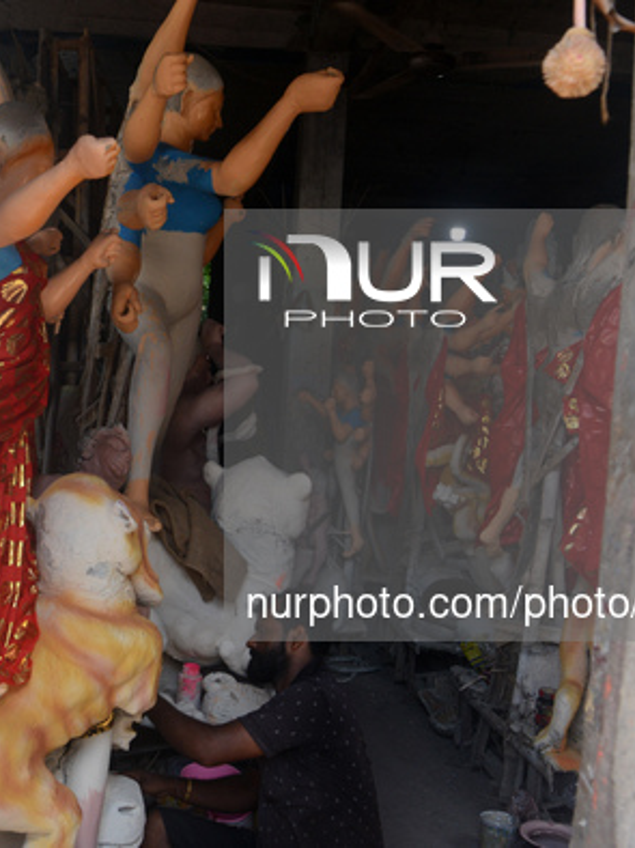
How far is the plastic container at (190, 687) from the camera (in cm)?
366.0
